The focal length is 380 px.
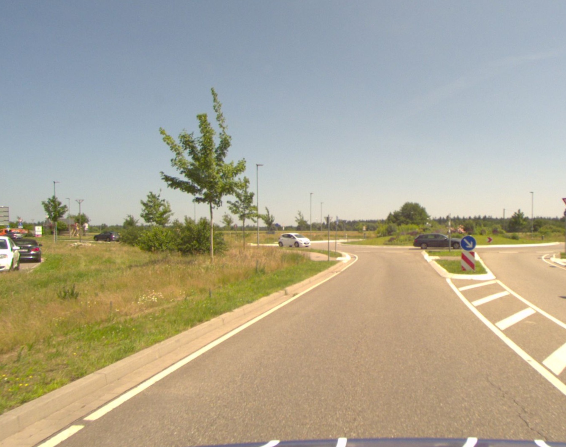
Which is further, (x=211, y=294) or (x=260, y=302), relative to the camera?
(x=211, y=294)

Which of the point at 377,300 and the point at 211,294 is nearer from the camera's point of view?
the point at 377,300

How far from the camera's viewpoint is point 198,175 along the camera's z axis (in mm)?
15543

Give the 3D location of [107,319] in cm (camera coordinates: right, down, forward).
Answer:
(-304, 174, 734)

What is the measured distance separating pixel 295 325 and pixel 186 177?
385 inches

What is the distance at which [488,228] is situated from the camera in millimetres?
43851

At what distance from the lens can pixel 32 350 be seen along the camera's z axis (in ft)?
19.4

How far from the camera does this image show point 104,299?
9.36 meters

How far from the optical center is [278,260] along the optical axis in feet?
63.7

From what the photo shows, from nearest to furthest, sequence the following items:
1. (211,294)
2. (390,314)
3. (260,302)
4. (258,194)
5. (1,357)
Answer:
(1,357), (390,314), (260,302), (211,294), (258,194)

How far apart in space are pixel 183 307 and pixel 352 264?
14410mm

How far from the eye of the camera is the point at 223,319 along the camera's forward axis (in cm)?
780

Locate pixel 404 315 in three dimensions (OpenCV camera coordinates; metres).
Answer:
(2.67, 2.00, 7.92)

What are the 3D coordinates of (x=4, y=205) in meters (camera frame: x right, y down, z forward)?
(-44.80, -2.58, 71.71)

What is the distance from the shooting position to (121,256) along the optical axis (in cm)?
2614

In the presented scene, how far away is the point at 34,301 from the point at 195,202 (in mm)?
8441

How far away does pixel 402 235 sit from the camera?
135 feet

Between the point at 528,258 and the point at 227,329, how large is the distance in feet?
74.5

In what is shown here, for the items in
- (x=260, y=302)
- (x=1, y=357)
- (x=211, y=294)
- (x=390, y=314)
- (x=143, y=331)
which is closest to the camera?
(x=1, y=357)

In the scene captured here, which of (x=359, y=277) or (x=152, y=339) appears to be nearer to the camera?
(x=152, y=339)

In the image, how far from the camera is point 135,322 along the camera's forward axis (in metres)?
7.69

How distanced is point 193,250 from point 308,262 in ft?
21.3

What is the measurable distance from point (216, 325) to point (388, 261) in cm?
1723
